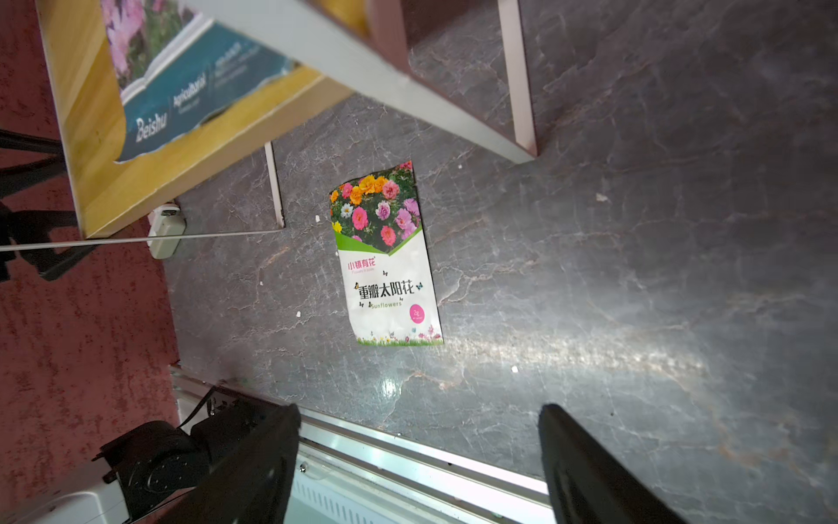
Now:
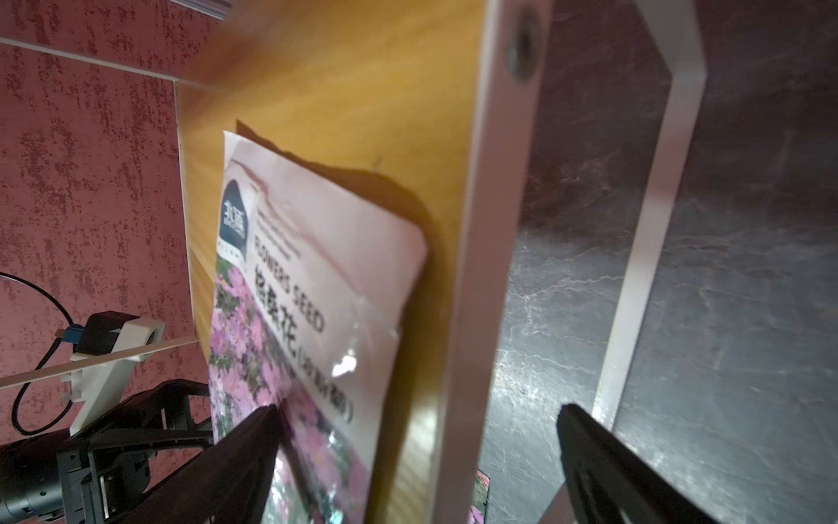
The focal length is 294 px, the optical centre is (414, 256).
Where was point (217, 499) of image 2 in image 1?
on the gripper
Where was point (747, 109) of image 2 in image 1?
out of view
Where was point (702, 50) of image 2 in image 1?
out of view
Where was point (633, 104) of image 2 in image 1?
out of view
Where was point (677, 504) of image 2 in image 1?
on the gripper
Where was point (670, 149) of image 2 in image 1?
out of view
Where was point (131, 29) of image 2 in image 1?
out of view
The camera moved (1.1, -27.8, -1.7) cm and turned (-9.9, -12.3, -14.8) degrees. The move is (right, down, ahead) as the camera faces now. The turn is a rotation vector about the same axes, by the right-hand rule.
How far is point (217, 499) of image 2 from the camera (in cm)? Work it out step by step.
Same point in image 1: it moves with the camera, so can't triangulate
Depth ≈ 7.0 cm
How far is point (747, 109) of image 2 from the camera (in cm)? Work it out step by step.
Same point in image 1: out of view, so can't triangulate
Depth ≈ 12.4 cm
